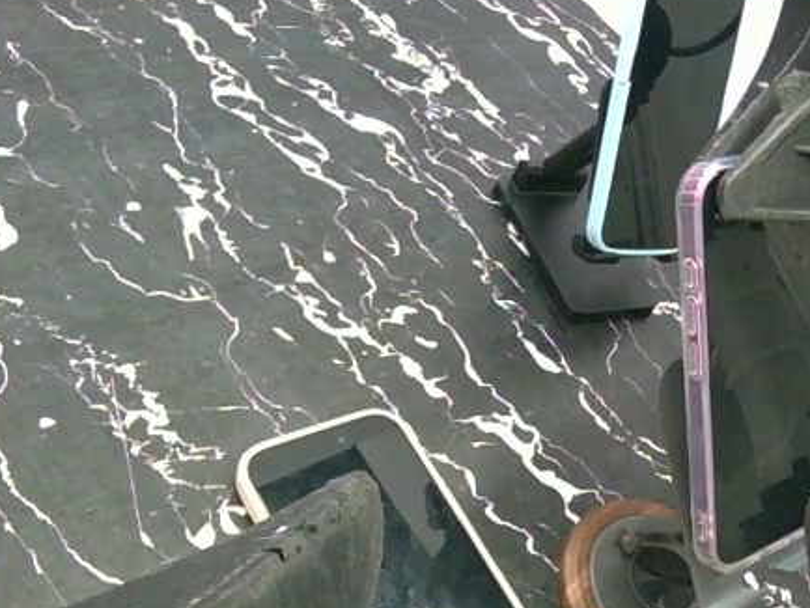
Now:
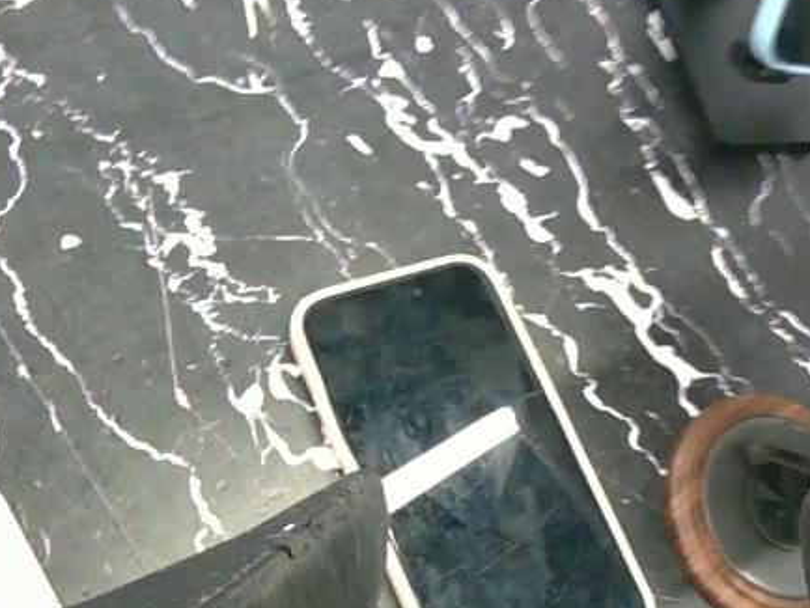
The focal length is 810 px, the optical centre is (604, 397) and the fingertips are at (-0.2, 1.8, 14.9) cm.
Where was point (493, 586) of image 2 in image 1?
out of view
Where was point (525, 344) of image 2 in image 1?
[433, 476]
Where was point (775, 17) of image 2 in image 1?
[602, 212]
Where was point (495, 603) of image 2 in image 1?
out of view
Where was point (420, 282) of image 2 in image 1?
[342, 432]
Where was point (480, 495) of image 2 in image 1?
[406, 595]
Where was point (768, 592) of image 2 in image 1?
out of view
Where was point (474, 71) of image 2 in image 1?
[372, 274]
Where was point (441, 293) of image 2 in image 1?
[360, 440]
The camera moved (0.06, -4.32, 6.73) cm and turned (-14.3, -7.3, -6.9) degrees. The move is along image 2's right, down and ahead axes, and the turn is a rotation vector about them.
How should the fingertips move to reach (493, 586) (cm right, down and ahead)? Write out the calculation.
Same point in image 1: out of view, so can't triangulate
Estimated depth ≈ 25.7 cm
Right of the camera = (x − centre x) × depth ÷ focal length = (493 − 604) × 25.7 ÷ 810 = -3.5 cm
Down from the camera = (y − centre y) × depth ÷ focal length = (586 − 397) × 25.7 ÷ 810 = 6.0 cm
From the fingertips = (right, down, depth) − fingertips = (-3.5, 6.0, 25.7) − (-0.2, 1.8, 14.9) = (-3.3, 4.2, 10.8) cm
Is that point where the fingertips would close? no
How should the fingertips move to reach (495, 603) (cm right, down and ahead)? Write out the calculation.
Same point in image 1: out of view, so can't triangulate
Estimated depth ≈ 25.5 cm
Right of the camera = (x − centre x) × depth ÷ focal length = (495 − 604) × 25.5 ÷ 810 = -3.4 cm
Down from the camera = (y − centre y) × depth ÷ focal length = (603 − 397) × 25.5 ÷ 810 = 6.5 cm
From the fingertips = (right, down, depth) − fingertips = (-3.4, 6.5, 25.5) − (-0.2, 1.8, 14.9) = (-3.2, 4.7, 10.6) cm
Is that point where the fingertips would close? no
